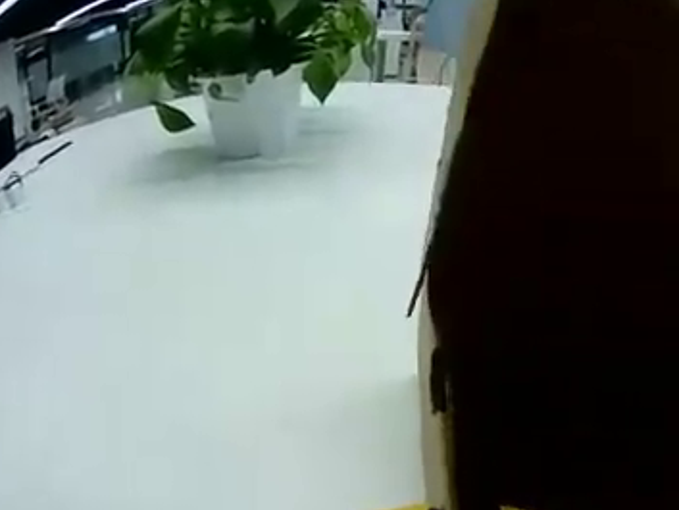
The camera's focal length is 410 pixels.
- Kindly provide the distance between the spot at x=460, y=16 and the spot at x=141, y=268. Measure in m. Digits only.
= 2.66
- Could you figure out which of the spot at x=368, y=206 and the spot at x=345, y=420 is farther away?
= spot at x=368, y=206
- Give me the depth of the spot at x=299, y=2. Measure in m. Digits only.
= 0.42
- Is the spot at x=460, y=16 nearer to the camera than the spot at x=268, y=408, or the other way round?
= spot at x=268, y=408
- Does the spot at x=141, y=268 lie beyond 0.2 m of the camera?
= yes
- How much distance separates the camera from the spot at x=185, y=131? Measure in m. Digits only.
= 0.75
